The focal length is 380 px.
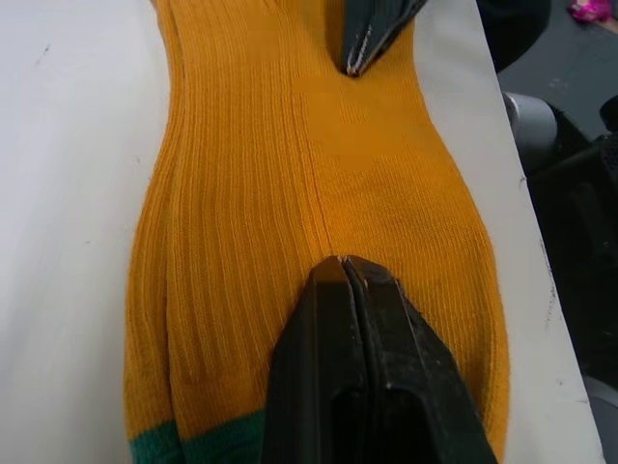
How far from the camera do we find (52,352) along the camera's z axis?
86mm

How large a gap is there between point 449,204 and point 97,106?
113mm

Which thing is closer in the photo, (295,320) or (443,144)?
(295,320)

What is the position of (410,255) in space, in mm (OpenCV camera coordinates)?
(25, 6, 98)

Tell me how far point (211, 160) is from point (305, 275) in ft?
0.128

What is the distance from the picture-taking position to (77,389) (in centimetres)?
8.2

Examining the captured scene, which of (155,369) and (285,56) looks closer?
(155,369)

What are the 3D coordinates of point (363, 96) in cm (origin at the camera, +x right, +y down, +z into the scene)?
(1.7, -4.3, 12.2)

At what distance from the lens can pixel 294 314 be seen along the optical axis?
79 mm

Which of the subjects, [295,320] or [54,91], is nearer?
[295,320]

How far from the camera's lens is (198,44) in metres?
0.118

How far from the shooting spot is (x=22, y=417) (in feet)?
0.263

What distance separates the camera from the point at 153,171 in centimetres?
10.2

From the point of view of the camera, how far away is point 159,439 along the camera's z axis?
72mm

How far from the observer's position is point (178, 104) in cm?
10.9

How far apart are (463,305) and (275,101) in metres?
0.077

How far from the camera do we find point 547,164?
0.299 meters

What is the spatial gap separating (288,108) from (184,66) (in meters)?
0.035

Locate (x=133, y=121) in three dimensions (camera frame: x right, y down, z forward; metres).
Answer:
(-0.055, -0.034, 0.117)

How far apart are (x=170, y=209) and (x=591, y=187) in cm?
25.6

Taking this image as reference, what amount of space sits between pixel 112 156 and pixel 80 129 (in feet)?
0.053
